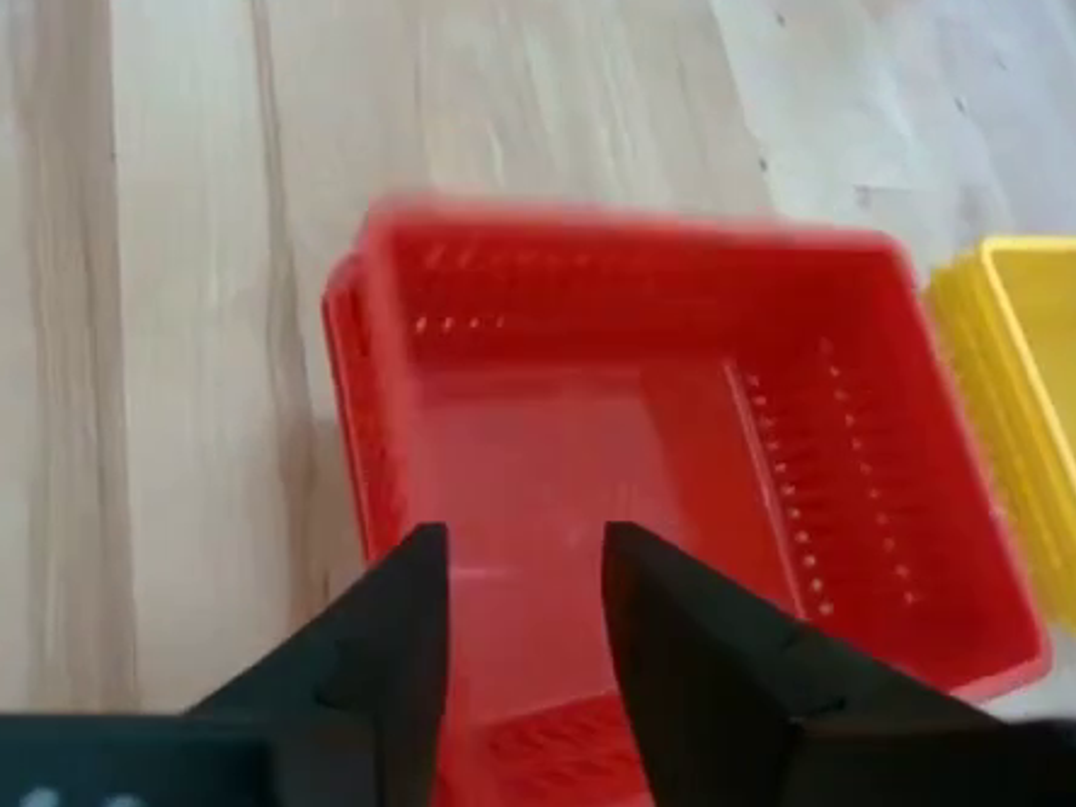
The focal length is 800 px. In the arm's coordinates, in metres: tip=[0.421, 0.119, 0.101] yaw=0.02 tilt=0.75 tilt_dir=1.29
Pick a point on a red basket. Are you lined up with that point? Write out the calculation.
Red basket: pixel (604, 367)
Spot straight below the gripper: (386, 625)
Offset right in the image ≈ 0.062 m
Offset up in the image ≈ 0.075 m
Image right, in the arm's axes = (cos(yaw), sin(yaw)) = (cos(0.02), sin(0.02)) = (1.000, 0.020)
Image up, in the arm's axes = (-sin(yaw), cos(yaw)) = (-0.020, 1.000)
Move = offset right × image right + offset up × image up = 0.062 × (1.000, 0.020) + 0.075 × (-0.020, 1.000) = (0.060, 0.076) m
New position = tip + move = (0.421, 0.119) + (0.060, 0.076) = (0.481, 0.195) m
Distance to move = √(0.060² + 0.076²) = 0.097 m
Lined up (within 0.02 m)? 0.097 ≥ 0.02, so no
